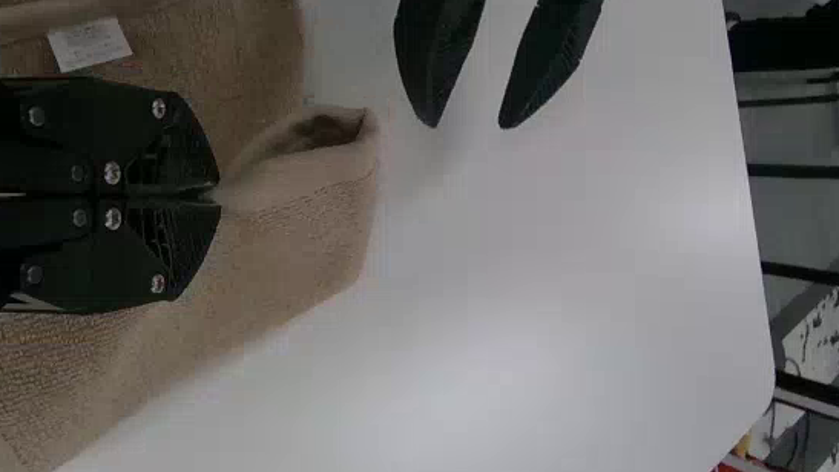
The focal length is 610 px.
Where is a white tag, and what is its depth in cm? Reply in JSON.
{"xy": [91, 43], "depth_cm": 25.9}
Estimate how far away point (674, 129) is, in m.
0.536
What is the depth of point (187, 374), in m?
0.305
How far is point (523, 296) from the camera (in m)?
0.443
